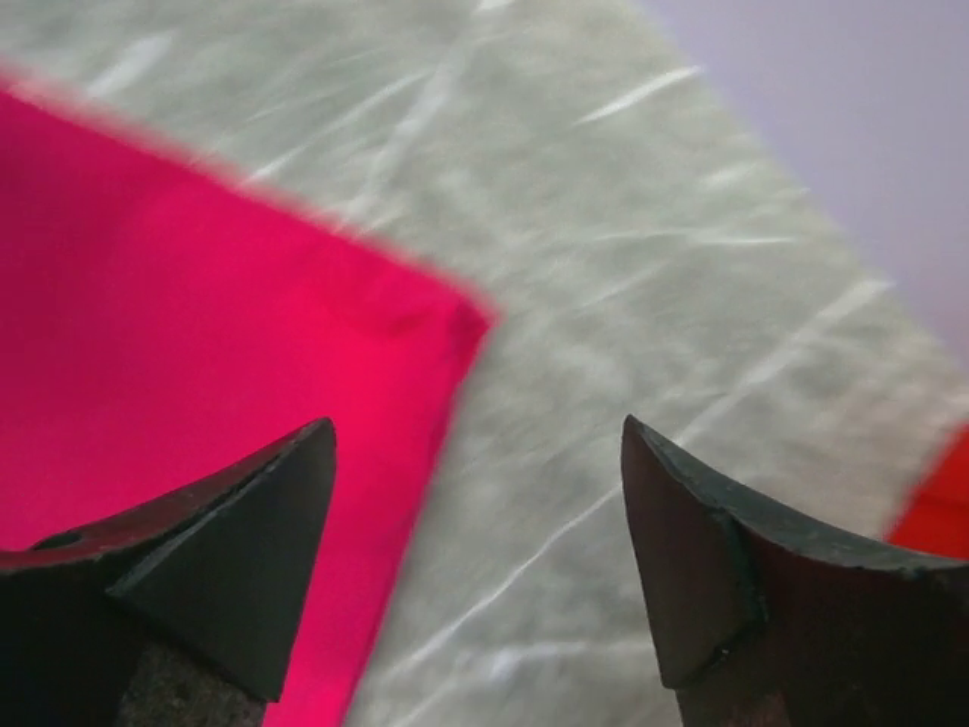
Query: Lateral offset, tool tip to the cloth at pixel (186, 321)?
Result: left by 0.112 m
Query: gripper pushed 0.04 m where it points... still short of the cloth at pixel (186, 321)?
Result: yes
